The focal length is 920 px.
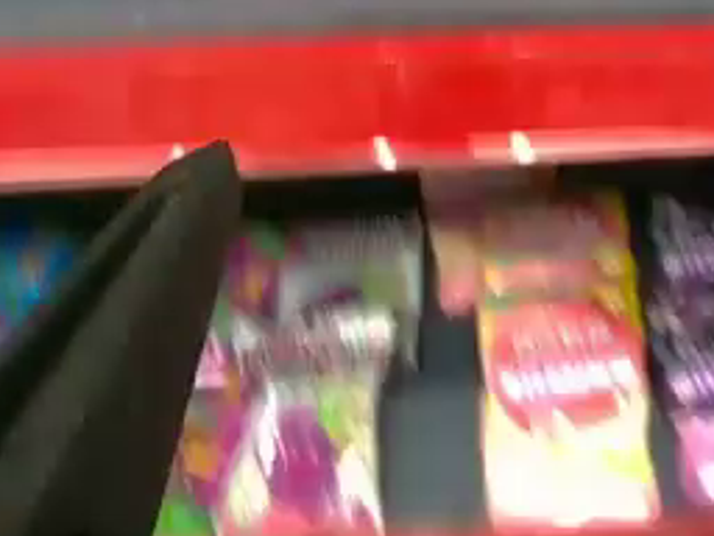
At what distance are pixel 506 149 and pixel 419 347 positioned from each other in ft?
1.32

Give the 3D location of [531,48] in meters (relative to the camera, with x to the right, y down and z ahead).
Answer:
(0.051, -0.064, 0.262)

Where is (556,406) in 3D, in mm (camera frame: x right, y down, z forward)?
(135, 93, 609)

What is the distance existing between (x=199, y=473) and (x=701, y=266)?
0.38 metres

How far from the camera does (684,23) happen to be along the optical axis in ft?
0.84

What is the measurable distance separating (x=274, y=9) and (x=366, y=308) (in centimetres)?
41.5

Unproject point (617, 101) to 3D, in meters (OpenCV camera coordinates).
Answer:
(0.078, -0.049, 0.266)

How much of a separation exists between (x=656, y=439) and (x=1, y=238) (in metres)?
0.50

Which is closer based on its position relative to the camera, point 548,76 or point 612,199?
point 548,76

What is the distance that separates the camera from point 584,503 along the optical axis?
589mm

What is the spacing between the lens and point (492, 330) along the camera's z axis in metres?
0.63

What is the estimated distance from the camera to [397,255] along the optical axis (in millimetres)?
707

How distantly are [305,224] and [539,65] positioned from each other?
1.586 ft

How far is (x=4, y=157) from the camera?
29.5 centimetres

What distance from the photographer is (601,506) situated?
0.59m

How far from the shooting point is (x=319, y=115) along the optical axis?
0.28 meters

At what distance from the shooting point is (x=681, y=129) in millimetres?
267

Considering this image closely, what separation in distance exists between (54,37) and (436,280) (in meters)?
0.45

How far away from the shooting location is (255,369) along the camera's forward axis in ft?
2.12

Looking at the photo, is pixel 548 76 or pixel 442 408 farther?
pixel 442 408
